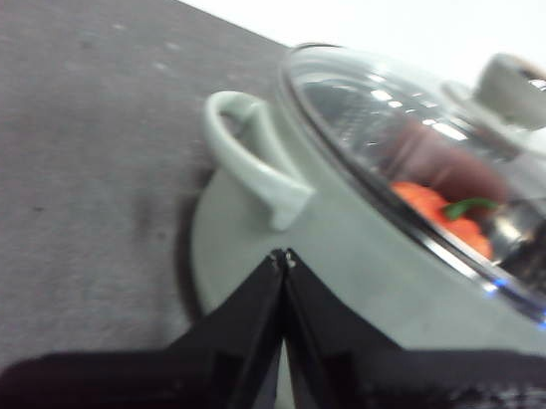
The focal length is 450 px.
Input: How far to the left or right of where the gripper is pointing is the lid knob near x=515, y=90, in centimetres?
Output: 11.5 cm to the right
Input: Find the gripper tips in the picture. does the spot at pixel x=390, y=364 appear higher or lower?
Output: Lower
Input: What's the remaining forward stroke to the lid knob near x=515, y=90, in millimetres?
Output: 109 mm
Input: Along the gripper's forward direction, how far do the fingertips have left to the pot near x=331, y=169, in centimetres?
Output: 5.5 cm
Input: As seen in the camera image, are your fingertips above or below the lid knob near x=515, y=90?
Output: Below
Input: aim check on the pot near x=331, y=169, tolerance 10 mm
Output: No
